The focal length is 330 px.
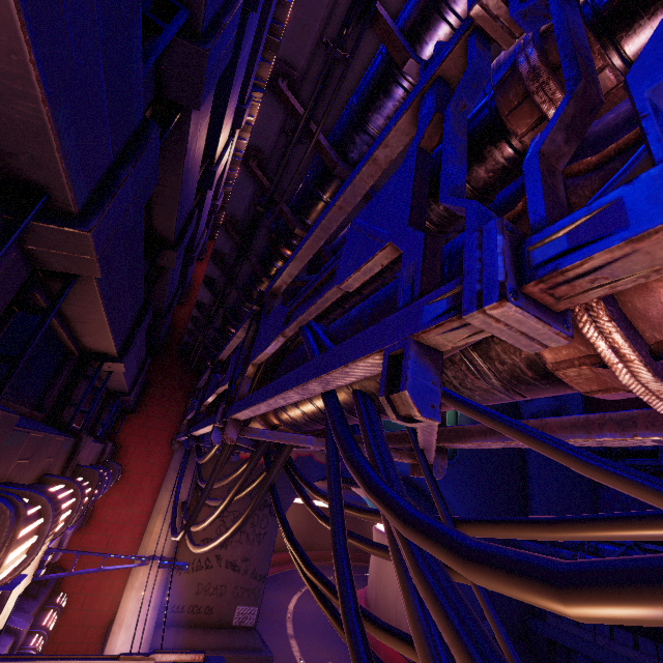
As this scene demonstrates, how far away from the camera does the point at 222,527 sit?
14.2 meters

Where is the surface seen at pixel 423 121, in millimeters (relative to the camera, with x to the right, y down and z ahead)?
(655, -1498, 2367)

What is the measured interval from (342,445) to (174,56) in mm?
5119

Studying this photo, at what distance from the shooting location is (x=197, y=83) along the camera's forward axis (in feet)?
14.8

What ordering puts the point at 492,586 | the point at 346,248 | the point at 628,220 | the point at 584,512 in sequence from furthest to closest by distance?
the point at 584,512
the point at 346,248
the point at 492,586
the point at 628,220

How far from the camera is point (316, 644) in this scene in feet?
80.8

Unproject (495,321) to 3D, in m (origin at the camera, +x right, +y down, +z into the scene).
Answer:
(0.54, -0.03, 1.10)

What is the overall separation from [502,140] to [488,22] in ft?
2.25

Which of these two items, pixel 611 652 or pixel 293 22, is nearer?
pixel 293 22

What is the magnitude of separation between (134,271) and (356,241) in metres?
4.45

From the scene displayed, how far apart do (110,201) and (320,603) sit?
468 cm

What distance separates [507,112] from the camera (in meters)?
2.28

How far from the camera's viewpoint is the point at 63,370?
6.06 m

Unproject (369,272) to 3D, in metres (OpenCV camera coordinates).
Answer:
(0.28, -0.44, 2.46)

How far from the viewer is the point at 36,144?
2.17 m

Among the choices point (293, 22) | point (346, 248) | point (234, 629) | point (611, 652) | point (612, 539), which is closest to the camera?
point (612, 539)

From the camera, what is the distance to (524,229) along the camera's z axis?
5.49 feet

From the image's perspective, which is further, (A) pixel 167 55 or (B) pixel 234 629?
(B) pixel 234 629

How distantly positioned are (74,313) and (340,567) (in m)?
4.88

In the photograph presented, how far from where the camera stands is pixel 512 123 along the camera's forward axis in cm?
228

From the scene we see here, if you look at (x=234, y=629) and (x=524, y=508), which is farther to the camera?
(x=524, y=508)

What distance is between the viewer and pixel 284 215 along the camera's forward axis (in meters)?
5.89

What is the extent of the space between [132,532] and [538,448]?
18.0m
